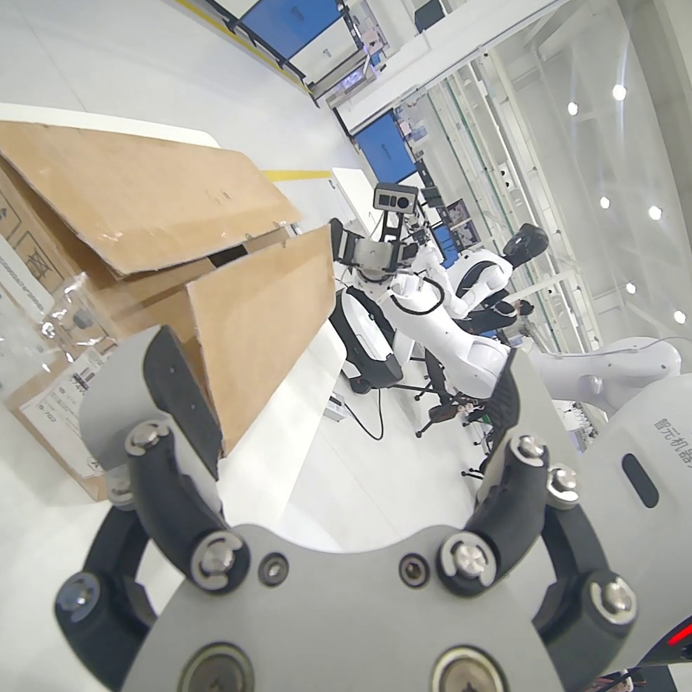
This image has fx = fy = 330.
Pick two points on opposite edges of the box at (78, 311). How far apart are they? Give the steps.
True size ≈ 31.7 cm
Opposite edges: (1, 398), (223, 150)
Size in the image = √((223 - 1)² + (398 - 150)²) = 333 px
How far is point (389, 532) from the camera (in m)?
2.069
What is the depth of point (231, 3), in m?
2.891
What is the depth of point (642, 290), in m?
6.569
